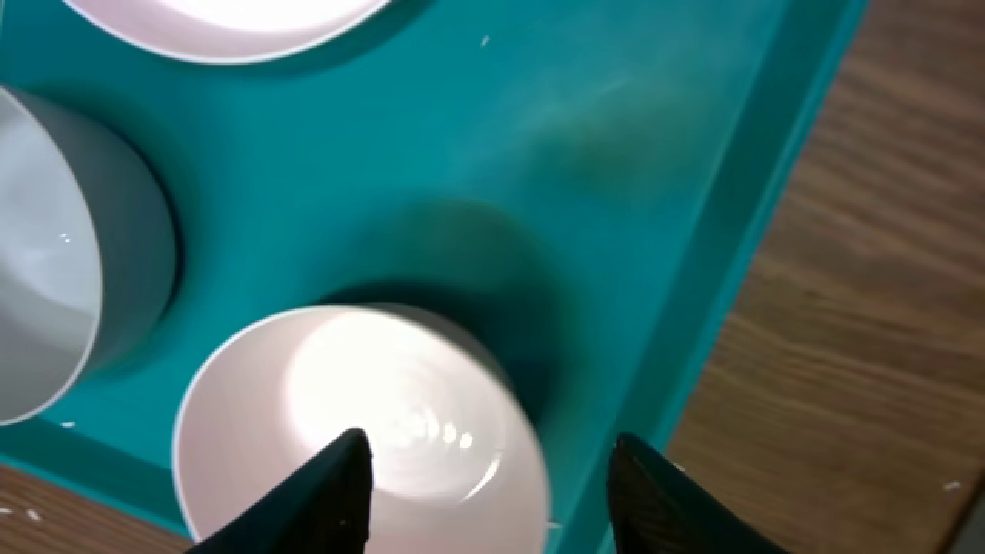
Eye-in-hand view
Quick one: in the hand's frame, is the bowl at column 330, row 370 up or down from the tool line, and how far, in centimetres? 4.1 down
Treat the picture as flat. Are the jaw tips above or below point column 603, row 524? above
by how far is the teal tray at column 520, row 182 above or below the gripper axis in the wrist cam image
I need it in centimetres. 2.8 up
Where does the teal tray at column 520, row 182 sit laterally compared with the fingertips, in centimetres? 1.1 right
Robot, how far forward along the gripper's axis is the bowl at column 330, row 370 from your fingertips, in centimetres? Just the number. 8.6
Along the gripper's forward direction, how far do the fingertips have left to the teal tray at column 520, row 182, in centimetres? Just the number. 10.1
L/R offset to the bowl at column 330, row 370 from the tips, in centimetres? 6.1 left
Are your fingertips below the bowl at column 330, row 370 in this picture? yes
